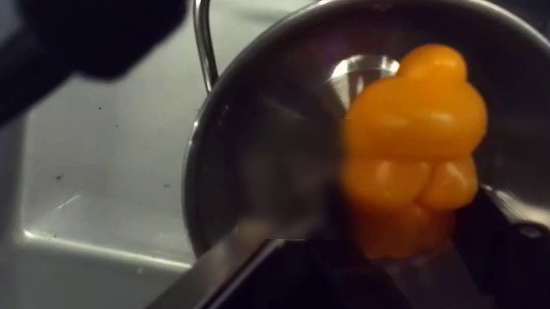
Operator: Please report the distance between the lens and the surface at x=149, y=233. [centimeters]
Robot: around 23.8 centimeters
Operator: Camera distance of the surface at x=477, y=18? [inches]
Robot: around 5.1 inches
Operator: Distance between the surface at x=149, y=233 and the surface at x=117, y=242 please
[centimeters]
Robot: around 1.6 centimeters
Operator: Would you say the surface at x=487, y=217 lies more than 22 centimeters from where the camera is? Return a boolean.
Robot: false
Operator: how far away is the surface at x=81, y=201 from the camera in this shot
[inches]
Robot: around 9.4 inches
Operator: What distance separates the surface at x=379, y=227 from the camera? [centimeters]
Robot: around 13.8 centimeters
